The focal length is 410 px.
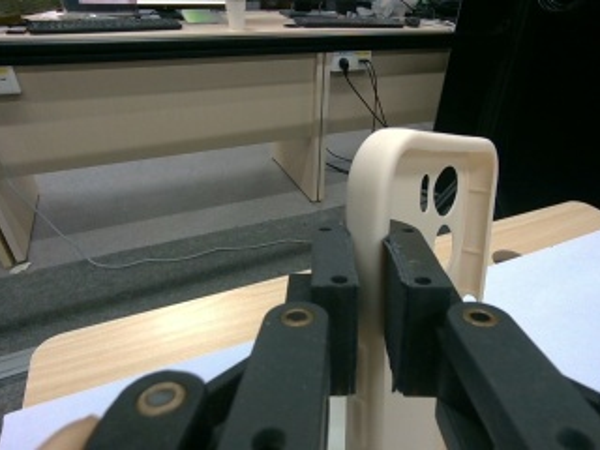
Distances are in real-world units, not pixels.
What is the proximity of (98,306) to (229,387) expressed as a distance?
4.676 ft

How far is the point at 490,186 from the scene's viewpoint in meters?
0.18

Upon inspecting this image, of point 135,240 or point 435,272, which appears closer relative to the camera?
point 435,272

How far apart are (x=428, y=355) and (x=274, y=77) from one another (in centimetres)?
155.0

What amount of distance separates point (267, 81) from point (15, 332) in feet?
3.73

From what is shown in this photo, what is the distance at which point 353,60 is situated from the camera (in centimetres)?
155.1

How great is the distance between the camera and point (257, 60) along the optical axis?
4.795ft

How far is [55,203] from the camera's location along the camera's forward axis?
185.8 centimetres

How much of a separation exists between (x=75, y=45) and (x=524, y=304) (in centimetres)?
116.3

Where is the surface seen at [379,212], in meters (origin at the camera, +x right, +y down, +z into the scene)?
(0.019, -0.003, 0.097)

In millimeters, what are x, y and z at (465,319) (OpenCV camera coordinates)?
(29, 16, 68)

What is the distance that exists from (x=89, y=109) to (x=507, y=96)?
1.35 meters

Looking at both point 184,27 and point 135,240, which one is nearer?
point 184,27

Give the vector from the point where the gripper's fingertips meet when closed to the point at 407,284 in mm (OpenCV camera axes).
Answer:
(3, 4, -37)

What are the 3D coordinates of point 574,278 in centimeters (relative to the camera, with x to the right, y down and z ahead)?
(32.7, 6.4, 45.9)

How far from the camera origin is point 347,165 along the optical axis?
218.0 centimetres

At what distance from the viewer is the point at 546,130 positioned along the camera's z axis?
3.996 ft

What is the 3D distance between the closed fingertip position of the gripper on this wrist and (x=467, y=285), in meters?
0.10

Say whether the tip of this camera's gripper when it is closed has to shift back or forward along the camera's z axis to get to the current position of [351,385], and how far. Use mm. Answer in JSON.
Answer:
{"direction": "back", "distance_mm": 29}

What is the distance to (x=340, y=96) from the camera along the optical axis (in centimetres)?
164.3

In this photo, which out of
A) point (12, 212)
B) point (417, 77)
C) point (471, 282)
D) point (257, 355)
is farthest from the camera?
point (417, 77)

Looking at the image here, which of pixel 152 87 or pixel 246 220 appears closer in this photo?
pixel 152 87

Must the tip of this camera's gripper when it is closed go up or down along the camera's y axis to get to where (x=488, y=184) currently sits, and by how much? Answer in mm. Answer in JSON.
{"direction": "up", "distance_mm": 26}

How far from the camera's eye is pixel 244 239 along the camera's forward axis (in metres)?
1.65

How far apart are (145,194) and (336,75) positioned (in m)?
1.03

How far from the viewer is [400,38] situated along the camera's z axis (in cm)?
137.6

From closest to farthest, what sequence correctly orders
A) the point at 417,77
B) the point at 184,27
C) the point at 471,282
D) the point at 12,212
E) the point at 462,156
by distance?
1. the point at 462,156
2. the point at 471,282
3. the point at 184,27
4. the point at 12,212
5. the point at 417,77
